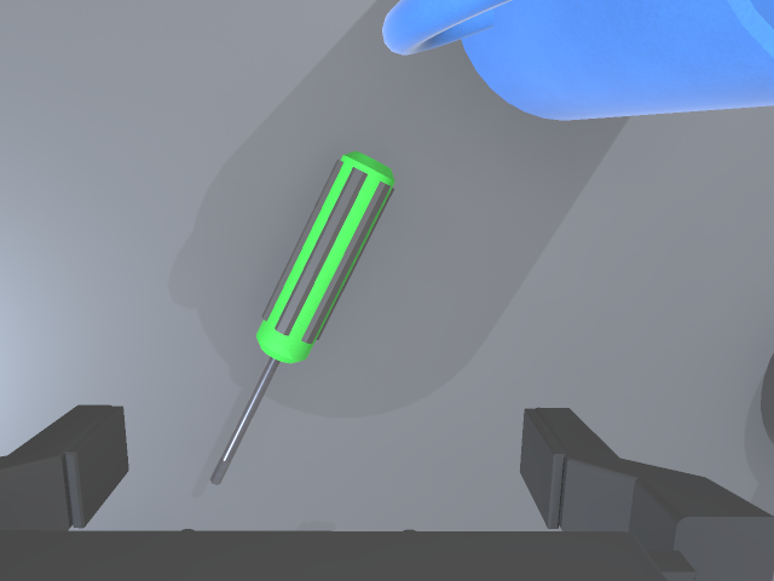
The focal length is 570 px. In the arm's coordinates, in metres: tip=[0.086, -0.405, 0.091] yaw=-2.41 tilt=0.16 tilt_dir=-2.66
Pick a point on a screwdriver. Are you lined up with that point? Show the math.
Screwdriver: pixel (316, 274)
Going straight down, the gripper lands at: (310, 346)
Gap right in the picture: about 0.000 m
Gap up in the picture: about 0.032 m
Picture right, in the arm's axes = (cos(yaw), sin(yaw)) = (cos(-2.41), sin(-2.41)) = (-0.744, -0.668)
Picture up, in the arm's axes = (-sin(yaw), cos(yaw)) = (0.668, -0.744)
Move = gap right * picture right + gap up * picture up = 0.000 * (-0.744, -0.668) + 0.032 * (0.668, -0.744) = (0.021, -0.024) m
New position = tip + move = (0.086, -0.405) + (0.021, -0.024) = (0.107, -0.429) m
Length of the move = sqrt(0.021^2 + (-0.024)^2) = 0.032 m
Lined up (within 0.02 m)? 0.032 >= 0.02, so no
